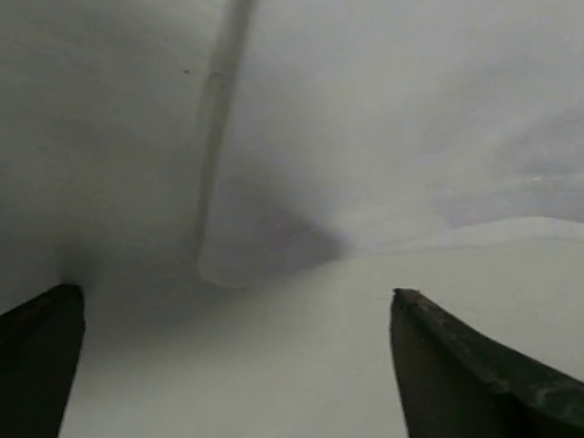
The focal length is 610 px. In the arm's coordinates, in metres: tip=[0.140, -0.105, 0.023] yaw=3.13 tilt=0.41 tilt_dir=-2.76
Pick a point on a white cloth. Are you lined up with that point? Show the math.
White cloth: at (501, 48)
Spot straight below the gripper: (215, 264)
Error right in the picture ≈ 0.072 m
Error up in the picture ≈ 0.049 m
Picture right, in the arm's axes = (cos(yaw), sin(yaw)) = (cos(3.13), sin(3.13)) = (-1.000, 0.012)
Picture up, in the arm's axes = (-sin(yaw), cos(yaw)) = (-0.012, -1.000)
Move = error right × picture right + error up × picture up = 0.072 × (-1.000, 0.012) + 0.049 × (-0.012, -1.000) = (-0.073, -0.048) m
New position = tip + move = (0.140, -0.105) + (-0.073, -0.048) = (0.067, -0.153) m
Length of the move = √((-0.073)² + (-0.048)²) = 0.087 m
Lined up (within 0.02 m)? 0.087 ≥ 0.02, so no
